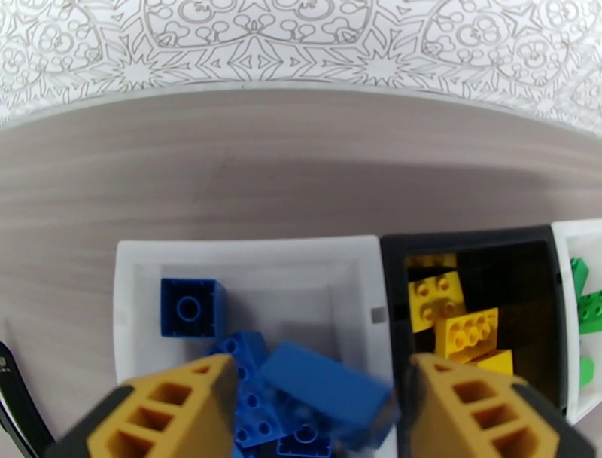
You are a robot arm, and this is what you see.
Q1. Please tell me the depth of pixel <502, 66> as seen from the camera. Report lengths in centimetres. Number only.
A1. 25.9

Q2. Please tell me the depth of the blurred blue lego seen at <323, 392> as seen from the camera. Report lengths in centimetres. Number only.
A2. 9.3

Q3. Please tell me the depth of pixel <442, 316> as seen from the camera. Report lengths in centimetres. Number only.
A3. 18.5

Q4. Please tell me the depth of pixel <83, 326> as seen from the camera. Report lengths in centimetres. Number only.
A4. 17.1

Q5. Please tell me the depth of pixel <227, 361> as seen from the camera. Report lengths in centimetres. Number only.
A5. 8.2

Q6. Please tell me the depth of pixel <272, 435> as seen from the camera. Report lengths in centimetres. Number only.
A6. 13.5

